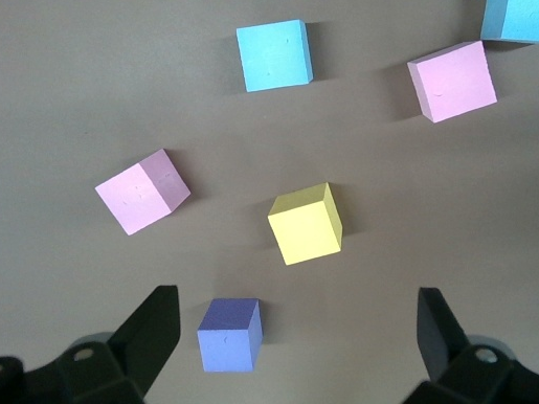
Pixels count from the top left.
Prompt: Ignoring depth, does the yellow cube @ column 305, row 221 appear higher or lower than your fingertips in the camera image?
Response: In the camera image, the yellow cube @ column 305, row 221 appears higher than the fingertips.

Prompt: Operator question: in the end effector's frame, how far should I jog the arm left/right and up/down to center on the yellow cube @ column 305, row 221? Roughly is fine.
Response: Move the gripper 1 cm left and 3 cm down.

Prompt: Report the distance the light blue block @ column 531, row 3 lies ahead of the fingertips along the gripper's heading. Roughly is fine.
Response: Around 21 cm forward.

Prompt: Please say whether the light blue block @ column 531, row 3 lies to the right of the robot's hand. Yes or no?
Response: Yes.

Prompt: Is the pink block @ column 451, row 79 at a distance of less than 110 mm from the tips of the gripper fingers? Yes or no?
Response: No.

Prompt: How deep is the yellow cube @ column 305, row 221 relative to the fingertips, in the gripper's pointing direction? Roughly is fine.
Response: Approximately 26 cm.

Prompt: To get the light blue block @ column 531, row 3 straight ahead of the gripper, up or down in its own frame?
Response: The gripper should go up.

